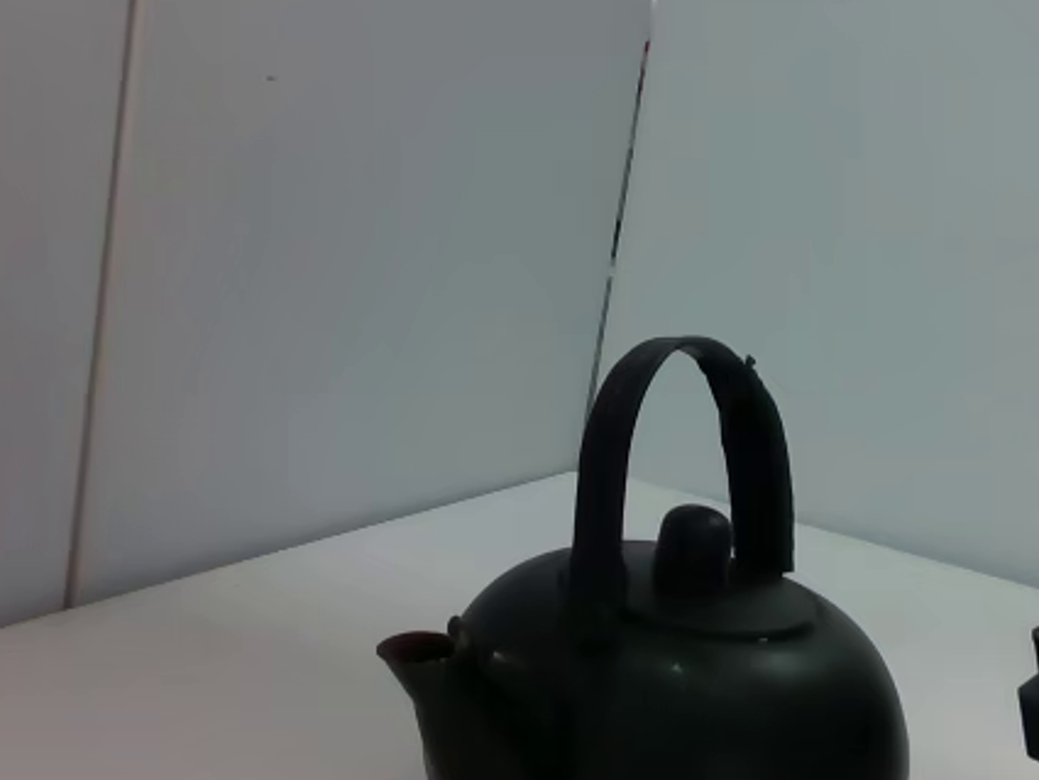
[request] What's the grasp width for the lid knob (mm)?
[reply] 21
